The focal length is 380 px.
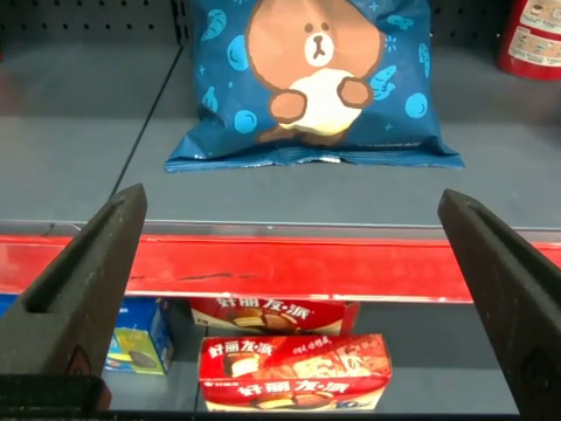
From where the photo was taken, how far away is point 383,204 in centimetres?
25.4

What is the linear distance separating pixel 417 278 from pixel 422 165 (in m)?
0.086

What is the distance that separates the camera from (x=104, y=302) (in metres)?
0.089

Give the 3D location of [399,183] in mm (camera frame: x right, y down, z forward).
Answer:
(83, -19, 268)

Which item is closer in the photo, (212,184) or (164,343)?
(212,184)

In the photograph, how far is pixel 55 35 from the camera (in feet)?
1.434

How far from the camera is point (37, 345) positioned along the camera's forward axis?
2.59 inches

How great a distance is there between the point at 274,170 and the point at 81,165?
145 mm

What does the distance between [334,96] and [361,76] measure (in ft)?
0.067

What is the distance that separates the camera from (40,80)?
37.5cm

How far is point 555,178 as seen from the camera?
0.280m

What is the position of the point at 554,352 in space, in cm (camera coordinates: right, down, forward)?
(5.3, 2.7, 7.5)

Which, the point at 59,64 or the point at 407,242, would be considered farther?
the point at 59,64

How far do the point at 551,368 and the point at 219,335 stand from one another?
0.557 m

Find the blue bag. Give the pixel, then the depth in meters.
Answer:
[304, 81], 0.247 meters

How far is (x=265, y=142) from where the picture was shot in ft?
0.885

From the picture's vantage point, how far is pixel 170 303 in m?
0.587
